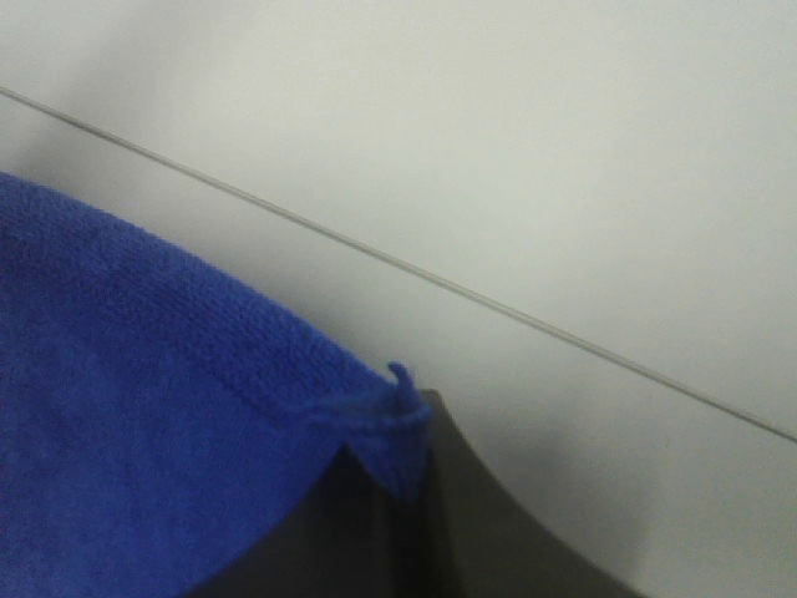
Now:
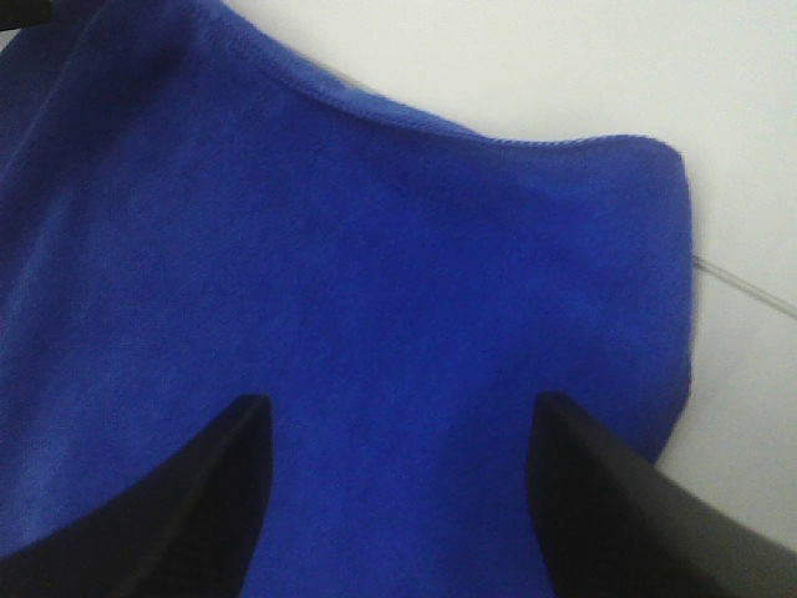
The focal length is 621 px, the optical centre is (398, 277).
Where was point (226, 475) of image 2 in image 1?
on the gripper
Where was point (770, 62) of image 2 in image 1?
[583, 149]
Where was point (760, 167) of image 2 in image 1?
[585, 239]
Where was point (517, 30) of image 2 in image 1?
[371, 137]
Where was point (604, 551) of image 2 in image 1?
on the gripper
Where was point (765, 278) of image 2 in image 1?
[601, 336]
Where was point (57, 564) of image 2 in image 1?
on the gripper
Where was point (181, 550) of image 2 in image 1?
on the gripper
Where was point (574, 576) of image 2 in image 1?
on the gripper
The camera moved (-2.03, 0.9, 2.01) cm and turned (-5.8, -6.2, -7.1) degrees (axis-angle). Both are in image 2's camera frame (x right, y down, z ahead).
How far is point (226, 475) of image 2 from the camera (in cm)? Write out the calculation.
Same point in image 1: it moves with the camera, so can't triangulate
Depth by eye ≈ 9.2 cm
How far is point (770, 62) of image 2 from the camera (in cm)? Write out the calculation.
Same point in image 1: (583, 149)
Lens distortion: small
Without the rotation = (583, 149) rotated by (5.8, 6.2, 7.1) degrees = (684, 105)
Parallax in x = 684 - 770 = -86 px
Pixels from centre = 684 - 398 = 286 px
Depth = (focal length × move right - pixels from centre × move ahead) / parallax = (621 × (-2.03) - 286 × 2.01) / (-86) = (-1260.63 - 574.86) / (-86) = -1835.49 / (-86) = 21.3 cm
